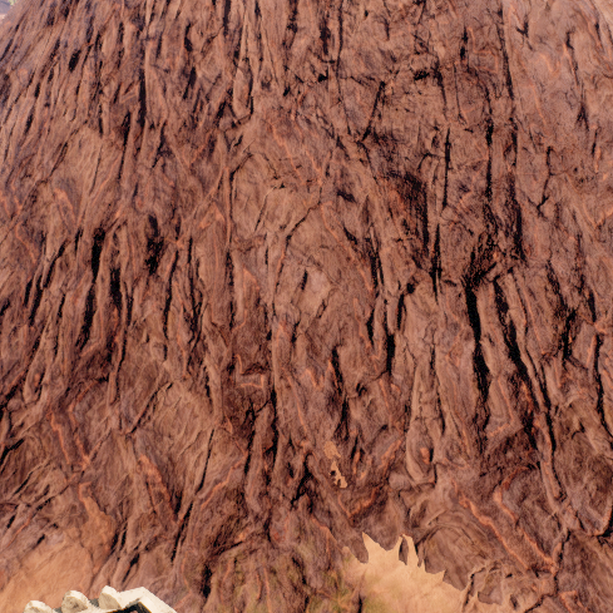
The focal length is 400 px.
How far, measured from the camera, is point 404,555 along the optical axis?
133 inches

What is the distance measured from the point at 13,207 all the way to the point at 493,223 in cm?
617

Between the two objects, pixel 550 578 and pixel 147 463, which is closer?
pixel 550 578

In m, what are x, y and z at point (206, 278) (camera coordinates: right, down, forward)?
(-1.10, -0.31, 4.34)

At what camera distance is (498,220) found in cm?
403

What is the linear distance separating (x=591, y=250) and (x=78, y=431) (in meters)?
5.50

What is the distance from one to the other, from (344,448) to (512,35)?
4500mm

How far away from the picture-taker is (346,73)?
4.29 metres

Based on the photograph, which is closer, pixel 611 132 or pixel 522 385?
pixel 522 385

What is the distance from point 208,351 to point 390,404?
1.91 meters

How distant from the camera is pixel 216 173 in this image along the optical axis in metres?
4.49

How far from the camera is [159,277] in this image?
4455mm

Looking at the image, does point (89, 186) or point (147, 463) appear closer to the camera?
point (147, 463)

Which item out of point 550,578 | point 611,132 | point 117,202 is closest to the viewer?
point 550,578

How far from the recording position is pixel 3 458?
14.0 ft

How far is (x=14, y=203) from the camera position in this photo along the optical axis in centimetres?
548

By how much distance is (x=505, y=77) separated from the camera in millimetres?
4094

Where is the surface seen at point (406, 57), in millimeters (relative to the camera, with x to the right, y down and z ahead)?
(1050, -2632, 4179)

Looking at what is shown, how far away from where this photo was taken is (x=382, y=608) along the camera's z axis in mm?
3132

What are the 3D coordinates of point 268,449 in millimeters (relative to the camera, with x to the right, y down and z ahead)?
(-369, 1370, 3892)

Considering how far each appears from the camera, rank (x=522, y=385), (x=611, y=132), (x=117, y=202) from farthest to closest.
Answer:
(x=117, y=202)
(x=611, y=132)
(x=522, y=385)

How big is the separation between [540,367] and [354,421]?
1.81 meters

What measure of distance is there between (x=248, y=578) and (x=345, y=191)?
12.1ft
